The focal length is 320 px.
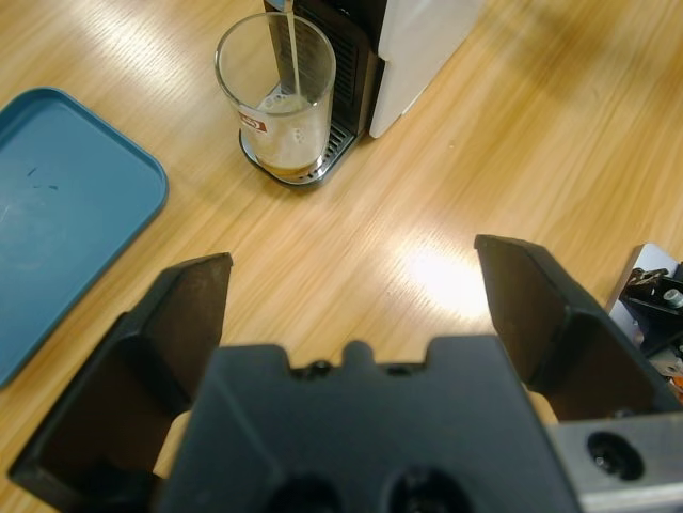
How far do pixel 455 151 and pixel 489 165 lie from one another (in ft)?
0.12

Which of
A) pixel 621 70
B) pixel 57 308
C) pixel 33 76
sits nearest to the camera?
pixel 57 308

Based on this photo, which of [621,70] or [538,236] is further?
[621,70]

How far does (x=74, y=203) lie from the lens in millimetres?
265

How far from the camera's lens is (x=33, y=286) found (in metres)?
0.25

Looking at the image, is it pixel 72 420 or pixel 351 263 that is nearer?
pixel 72 420

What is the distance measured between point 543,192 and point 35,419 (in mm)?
483

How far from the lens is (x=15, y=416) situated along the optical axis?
0.23m

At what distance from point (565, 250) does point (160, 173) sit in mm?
377

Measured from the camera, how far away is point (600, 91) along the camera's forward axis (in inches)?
13.55

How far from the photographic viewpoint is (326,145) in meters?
0.25

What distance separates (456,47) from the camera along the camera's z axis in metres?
0.32

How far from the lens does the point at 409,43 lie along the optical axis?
208mm

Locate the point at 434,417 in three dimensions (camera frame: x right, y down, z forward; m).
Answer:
(0.013, 0.020, 0.046)

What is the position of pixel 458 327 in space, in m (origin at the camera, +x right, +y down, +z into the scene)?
(0.098, 0.045, 0.283)

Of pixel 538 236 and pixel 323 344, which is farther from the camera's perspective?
pixel 538 236

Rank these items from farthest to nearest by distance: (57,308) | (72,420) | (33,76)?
1. (33,76)
2. (57,308)
3. (72,420)

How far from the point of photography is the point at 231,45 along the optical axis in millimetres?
193

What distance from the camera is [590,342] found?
0.237ft

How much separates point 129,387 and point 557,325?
100 mm

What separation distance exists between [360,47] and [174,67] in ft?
0.69

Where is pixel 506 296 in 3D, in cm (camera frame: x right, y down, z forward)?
(5.0, 0.6, 10.0)

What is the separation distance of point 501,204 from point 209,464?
328mm
